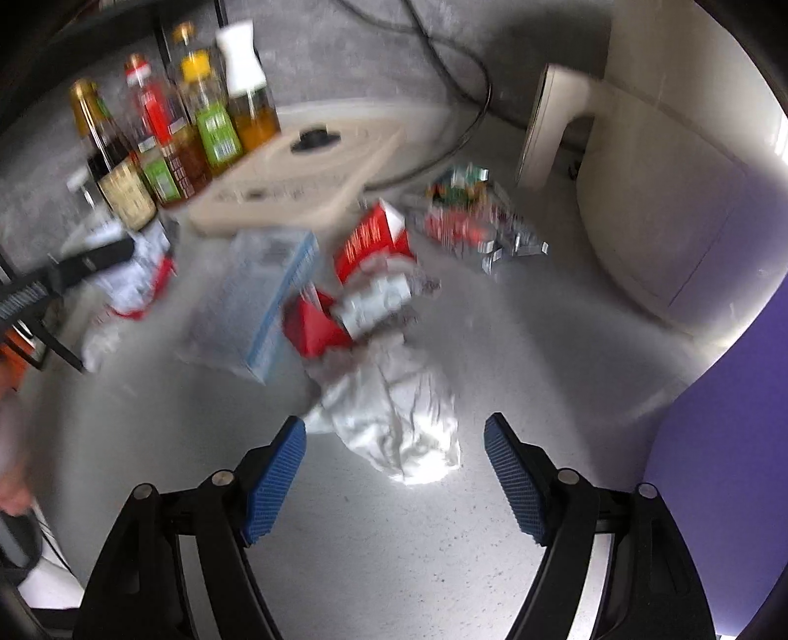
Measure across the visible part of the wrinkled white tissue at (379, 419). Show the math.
Actual size ≈ 6.3 cm
Opposite edges: (368, 344), (389, 477)
Size in the image = √((389 - 368)² + (477 - 344)²) = 135 px
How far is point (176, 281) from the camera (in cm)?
21.2
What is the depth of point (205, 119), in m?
0.242
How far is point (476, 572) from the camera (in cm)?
10.0
